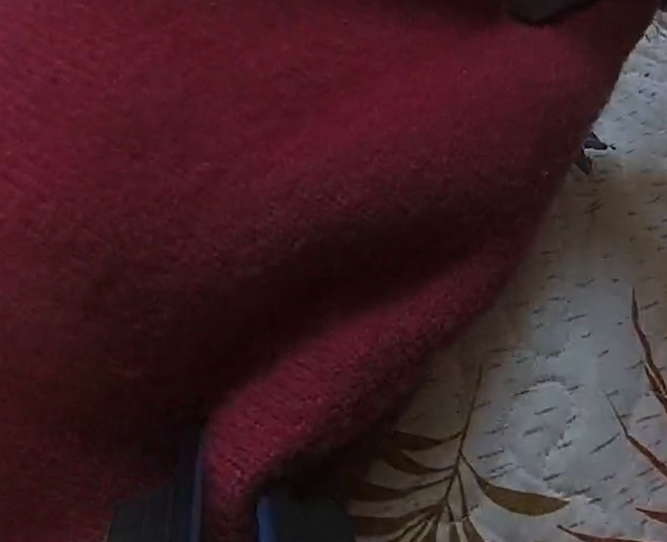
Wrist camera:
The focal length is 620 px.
Along the viewing direction, how far away is the point at 435,389, in centimeters? Round it. Just the number.

15

Along the viewing direction, how far away is the point at 376,533, in centimeters? Round it. Just the number.

14

Along the viewing direction, how far away is the point at 213,415, in centimeters? Round it. Just the number.

11

Along the viewing direction, how far away is the point at 395,85, in centimeters? Round it. Just the number.

13

